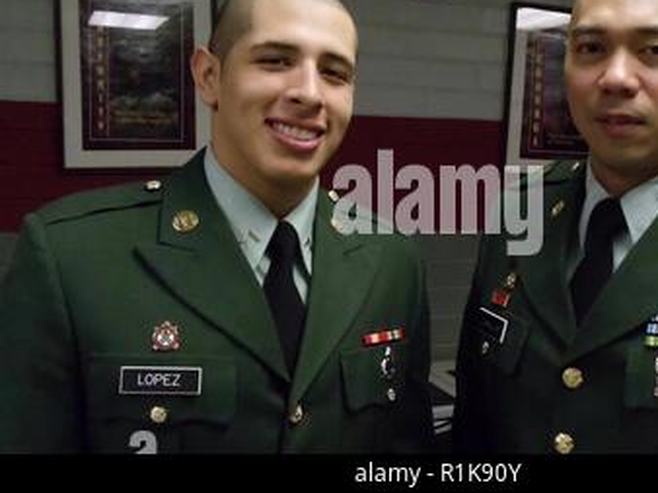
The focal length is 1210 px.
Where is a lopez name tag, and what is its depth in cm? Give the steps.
Position in the image: (160, 380)
Edges: (119, 380), (199, 380)
Size in pixels = 199 - 119 = 80 px
True size ≈ 7.3 cm
Distance from the camera = focal length * true size / size in pixels = 1210 * 7.3 / 80 = 110.4 cm
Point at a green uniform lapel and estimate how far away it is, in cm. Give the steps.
Position in the image: (209, 264)
Edges: (166, 184), (285, 379)
Size in pixels = sqrt((285 - 166)^2 + (379 - 184)^2) = 228 px
True size ≈ 21.4 cm
Distance from the camera = focal length * true size / size in pixels = 1210 * 21.4 / 228 = 113.6 cm
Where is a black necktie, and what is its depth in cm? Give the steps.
Position in the image: (285, 291)
Edges: (279, 223), (291, 375)
Size in pixels = sqrt((291 - 279)^2 + (375 - 223)^2) = 152 px
True size ≈ 14.5 cm
Distance from the camera = focal length * true size / size in pixels = 1210 * 14.5 / 152 = 115.4 cm
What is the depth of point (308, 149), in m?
1.126
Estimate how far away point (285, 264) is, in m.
1.155
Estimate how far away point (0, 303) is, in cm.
110.7
